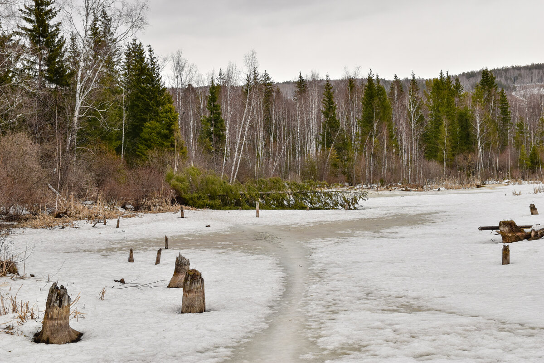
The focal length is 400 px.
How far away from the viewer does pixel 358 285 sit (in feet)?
24.4

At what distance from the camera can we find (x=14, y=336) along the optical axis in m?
4.60

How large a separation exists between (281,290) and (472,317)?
3.23 metres

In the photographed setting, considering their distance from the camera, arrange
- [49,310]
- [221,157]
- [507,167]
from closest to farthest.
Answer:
[49,310], [221,157], [507,167]

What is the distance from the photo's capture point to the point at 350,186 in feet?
142

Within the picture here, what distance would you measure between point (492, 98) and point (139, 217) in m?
63.5

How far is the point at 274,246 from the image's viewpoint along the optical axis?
477 inches

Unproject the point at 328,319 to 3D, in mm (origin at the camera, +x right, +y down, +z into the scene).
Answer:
(806, 1956, 5621)

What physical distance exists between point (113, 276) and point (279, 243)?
5.78 m

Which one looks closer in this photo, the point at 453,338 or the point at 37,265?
the point at 453,338

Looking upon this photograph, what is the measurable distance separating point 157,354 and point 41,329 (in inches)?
61.0

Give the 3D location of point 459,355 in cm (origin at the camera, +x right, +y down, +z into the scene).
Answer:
(192, 179, 406)

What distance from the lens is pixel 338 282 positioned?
7.67m

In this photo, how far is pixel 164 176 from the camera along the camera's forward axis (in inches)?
941

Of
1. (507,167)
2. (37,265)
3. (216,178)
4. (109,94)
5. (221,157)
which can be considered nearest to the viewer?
(37,265)

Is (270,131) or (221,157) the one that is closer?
(221,157)

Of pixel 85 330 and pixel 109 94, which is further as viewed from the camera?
pixel 109 94

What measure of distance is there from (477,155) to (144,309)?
58.5 meters

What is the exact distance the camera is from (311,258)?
1014cm

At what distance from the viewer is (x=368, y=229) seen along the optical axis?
48.6 feet

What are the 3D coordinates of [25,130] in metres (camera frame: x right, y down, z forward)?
(-14.20, -2.91, 22.86)

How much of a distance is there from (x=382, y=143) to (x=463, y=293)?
1855 inches

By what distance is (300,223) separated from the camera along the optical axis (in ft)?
57.9
